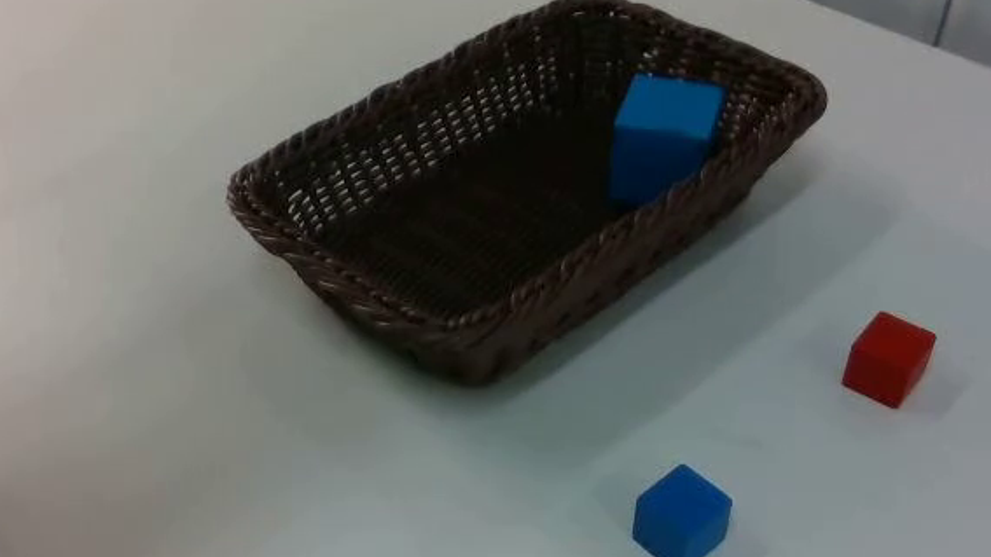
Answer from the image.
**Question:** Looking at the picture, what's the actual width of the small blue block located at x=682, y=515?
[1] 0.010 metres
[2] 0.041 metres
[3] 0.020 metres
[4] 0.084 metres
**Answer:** [2] 0.041 metres

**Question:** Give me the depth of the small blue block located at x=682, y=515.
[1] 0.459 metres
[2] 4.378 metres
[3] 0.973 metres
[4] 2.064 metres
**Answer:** [1] 0.459 metres

